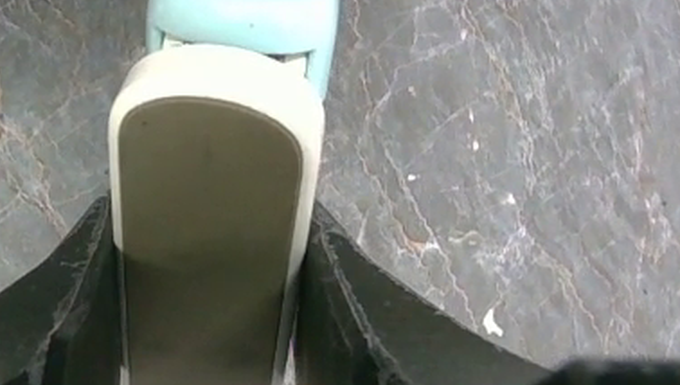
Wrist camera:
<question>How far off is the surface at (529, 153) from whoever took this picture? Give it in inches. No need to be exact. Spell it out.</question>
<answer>twelve inches</answer>
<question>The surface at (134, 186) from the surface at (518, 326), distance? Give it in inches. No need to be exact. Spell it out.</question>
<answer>nine inches</answer>
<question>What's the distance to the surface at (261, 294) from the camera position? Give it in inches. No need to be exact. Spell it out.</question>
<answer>five inches</answer>
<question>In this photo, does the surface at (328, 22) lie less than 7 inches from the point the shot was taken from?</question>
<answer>yes</answer>
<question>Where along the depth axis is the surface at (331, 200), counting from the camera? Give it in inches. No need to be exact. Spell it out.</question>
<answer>ten inches</answer>
